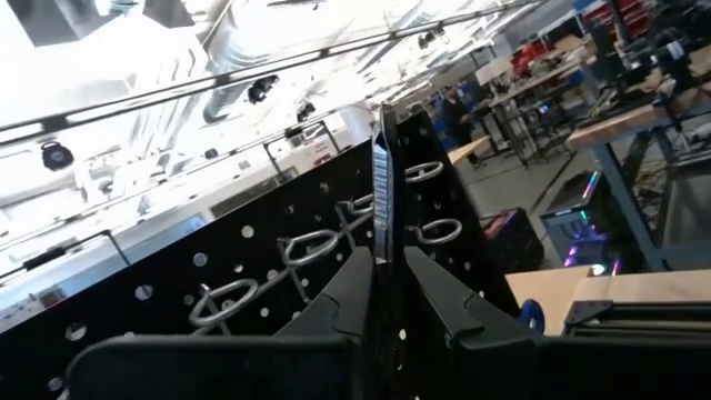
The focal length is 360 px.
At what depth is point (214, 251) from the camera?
0.546 ft

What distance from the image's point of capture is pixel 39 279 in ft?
10.852

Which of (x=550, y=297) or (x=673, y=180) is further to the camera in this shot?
(x=673, y=180)

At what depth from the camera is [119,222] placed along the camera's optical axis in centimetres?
393.1

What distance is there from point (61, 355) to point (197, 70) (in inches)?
141.07

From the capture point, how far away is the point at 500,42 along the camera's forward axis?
16.568ft

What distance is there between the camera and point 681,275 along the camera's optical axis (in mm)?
573

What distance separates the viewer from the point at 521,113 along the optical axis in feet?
15.950

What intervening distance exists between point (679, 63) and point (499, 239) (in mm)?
1356

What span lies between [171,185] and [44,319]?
477.1 cm

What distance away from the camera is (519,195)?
4.066 meters

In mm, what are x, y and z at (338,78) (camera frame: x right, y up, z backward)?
(-274, 1752, -5045)

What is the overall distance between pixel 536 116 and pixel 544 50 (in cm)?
83.3

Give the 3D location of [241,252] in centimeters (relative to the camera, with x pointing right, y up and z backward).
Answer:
(-5.6, -2.4, -17.3)

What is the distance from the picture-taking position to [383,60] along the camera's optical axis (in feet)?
17.113

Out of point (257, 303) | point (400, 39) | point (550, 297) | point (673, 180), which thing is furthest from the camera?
point (400, 39)

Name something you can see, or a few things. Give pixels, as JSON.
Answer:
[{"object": "thin silver wrench", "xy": [381, 200]}]

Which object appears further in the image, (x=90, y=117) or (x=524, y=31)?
(x=524, y=31)
